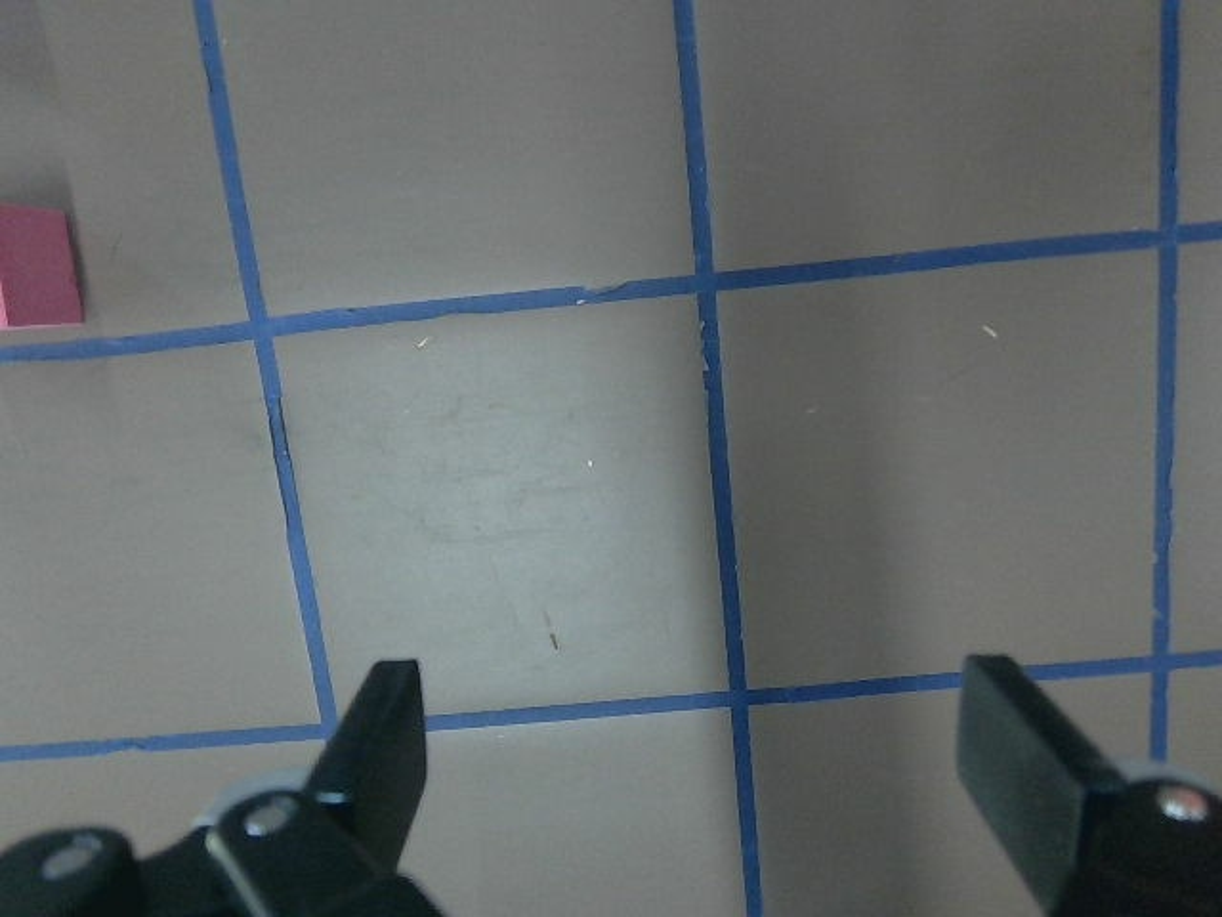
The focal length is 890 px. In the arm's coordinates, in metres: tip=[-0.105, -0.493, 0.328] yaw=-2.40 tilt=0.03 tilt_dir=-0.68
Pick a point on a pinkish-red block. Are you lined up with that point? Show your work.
Pinkish-red block: pixel (41, 295)
Going straight down, the gripper lands at: (664, 417)
Error right in the picture ≈ -0.316 m
Error up in the picture ≈ 0.072 m
Picture right, in the arm's axes = (cos(yaw), sin(yaw)) = (cos(-2.40), sin(-2.40)) = (-0.737, -0.675)
Picture up, in the arm's axes = (-sin(yaw), cos(yaw)) = (0.675, -0.737)
Move = error right · picture right + error up · picture up = -0.316 · (-0.737, -0.675) + 0.072 · (0.675, -0.737) = (0.281, 0.160) m
Goal = tip + move = (-0.105, -0.493) + (0.281, 0.160) = (0.176, -0.333) m
Distance to move = √(0.281² + 0.160²) = 0.323 m
Lined up (within 0.02 m)? 0.323 ≥ 0.02, so no
